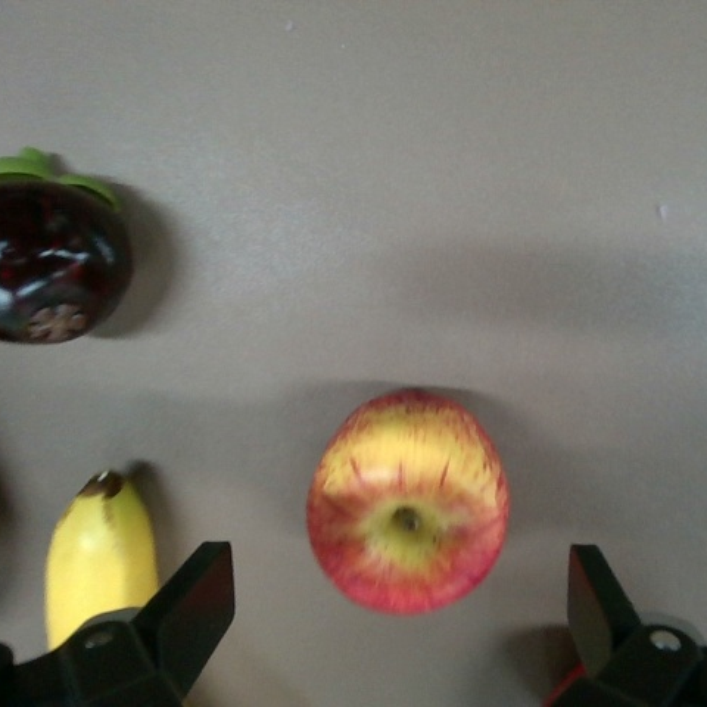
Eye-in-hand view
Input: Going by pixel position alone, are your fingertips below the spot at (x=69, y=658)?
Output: No.
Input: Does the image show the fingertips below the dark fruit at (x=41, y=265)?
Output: Yes.
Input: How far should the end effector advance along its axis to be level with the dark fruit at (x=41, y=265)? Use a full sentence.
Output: Along the gripper's pointing direction, the dark fruit at (x=41, y=265) lies ahead of the fingertips by 28 millimeters.
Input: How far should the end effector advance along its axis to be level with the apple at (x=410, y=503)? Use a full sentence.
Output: Along the gripper's pointing direction, the apple at (x=410, y=503) lies ahead of the fingertips by 19 millimeters.
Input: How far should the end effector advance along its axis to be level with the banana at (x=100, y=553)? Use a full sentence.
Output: Along the gripper's pointing direction, the banana at (x=100, y=553) lies ahead of the fingertips by 52 millimeters.
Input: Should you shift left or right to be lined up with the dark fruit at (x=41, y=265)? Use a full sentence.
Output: The lateral correction needed for the dark fruit at (x=41, y=265) is to the left.
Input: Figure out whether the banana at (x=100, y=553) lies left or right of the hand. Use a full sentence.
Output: Horizontally, the banana at (x=100, y=553) is offset from the gripper to the left.
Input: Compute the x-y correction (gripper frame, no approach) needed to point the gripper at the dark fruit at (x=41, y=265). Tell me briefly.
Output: You'd move 118 millimeters to the left and 91 millimeters up.
